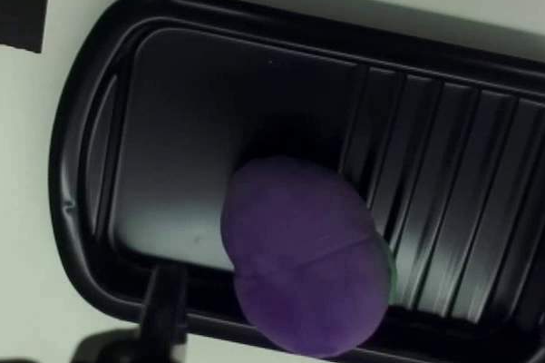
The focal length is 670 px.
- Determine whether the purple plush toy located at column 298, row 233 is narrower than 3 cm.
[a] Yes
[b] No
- b
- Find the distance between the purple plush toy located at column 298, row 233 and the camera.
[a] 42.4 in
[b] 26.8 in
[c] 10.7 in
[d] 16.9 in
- c
